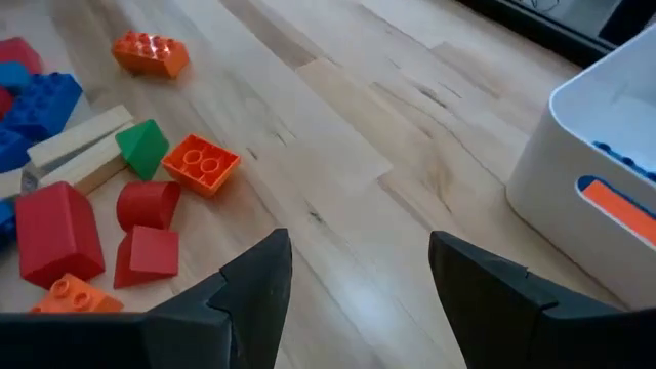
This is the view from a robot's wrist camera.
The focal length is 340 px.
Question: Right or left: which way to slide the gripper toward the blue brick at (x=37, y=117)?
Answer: Left, no doubt.

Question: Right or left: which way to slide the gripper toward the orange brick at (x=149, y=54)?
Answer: Left, no doubt.

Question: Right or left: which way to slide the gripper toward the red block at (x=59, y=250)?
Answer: Left, no doubt.

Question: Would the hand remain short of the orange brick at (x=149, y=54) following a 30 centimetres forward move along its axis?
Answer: Nope.

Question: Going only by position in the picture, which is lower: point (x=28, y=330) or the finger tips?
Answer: In the picture, point (x=28, y=330) appears lower than the finger tips.

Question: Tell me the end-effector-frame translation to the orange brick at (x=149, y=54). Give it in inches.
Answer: It's 7.3 inches left, 2.4 inches up and 9.4 inches forward in the gripper's frame.

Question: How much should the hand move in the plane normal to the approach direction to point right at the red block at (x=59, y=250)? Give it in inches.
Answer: To center the red block at (x=59, y=250) on the tool axis, the gripper moves 6.6 inches left and 1.8 inches down.

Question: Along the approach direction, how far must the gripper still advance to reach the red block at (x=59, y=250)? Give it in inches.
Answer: Close to 2.7 inches.

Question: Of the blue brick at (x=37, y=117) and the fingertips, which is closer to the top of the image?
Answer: The blue brick at (x=37, y=117) is nearer the top of the image than the fingertips.

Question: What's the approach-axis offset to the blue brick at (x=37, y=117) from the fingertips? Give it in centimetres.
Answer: Still 17.1 centimetres.

